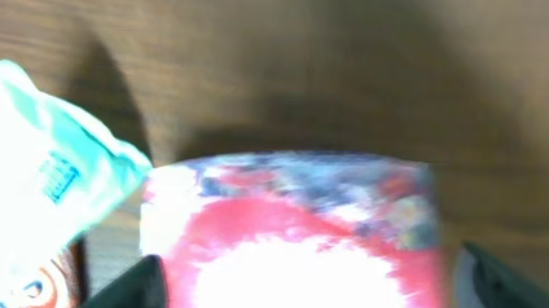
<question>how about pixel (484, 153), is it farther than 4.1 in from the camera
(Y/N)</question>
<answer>Y.</answer>
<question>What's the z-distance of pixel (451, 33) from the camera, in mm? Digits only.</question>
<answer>259</answer>
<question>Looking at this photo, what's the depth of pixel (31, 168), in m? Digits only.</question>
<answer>0.170</answer>
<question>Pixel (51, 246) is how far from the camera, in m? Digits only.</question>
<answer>0.178</answer>
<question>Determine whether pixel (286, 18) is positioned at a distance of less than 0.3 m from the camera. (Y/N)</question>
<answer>Y.</answer>
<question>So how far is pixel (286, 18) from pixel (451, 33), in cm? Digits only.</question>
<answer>10.7</answer>
